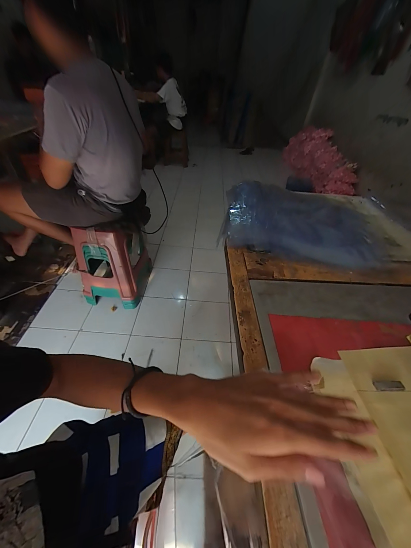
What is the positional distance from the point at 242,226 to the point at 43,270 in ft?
5.357

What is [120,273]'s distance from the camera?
1241 millimetres

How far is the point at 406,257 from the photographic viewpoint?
1.743ft

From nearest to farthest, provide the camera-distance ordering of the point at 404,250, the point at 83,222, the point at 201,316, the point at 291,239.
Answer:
the point at 291,239
the point at 404,250
the point at 83,222
the point at 201,316

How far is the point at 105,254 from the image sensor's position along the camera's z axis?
1.163 metres

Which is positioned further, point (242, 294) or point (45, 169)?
point (45, 169)

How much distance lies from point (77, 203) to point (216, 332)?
1014 millimetres

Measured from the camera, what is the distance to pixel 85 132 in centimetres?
78.5

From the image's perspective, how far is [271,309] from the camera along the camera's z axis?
37.2 cm

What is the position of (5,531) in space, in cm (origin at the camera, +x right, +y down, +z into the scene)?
(-24.4, 31.5, 26.3)

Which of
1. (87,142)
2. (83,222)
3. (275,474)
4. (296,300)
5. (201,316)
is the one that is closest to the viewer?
(275,474)

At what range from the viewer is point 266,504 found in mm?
206

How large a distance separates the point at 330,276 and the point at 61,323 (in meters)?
1.513

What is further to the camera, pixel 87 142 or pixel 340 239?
pixel 87 142

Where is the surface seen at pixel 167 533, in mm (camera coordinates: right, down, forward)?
(-135, 920, 761)

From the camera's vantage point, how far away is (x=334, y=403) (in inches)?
8.62

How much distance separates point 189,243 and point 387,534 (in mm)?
1904

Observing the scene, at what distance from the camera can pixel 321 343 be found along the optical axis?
1.072ft

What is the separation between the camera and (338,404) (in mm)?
218

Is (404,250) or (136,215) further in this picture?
(136,215)

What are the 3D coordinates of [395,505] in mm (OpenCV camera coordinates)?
(184, 225, 209)

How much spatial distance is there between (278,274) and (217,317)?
39.48 inches

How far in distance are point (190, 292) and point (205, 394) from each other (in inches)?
52.66
